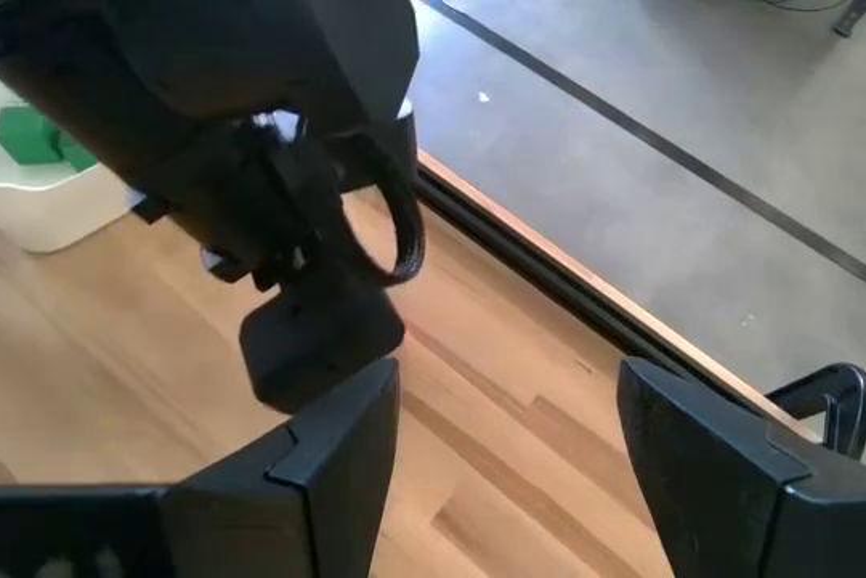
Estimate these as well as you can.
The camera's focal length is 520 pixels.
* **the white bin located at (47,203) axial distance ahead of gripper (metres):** 0.241
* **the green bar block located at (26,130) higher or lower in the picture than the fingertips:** higher
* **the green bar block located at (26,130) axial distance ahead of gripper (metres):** 0.298
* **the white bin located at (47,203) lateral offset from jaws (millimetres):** 288 left
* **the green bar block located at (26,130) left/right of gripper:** left
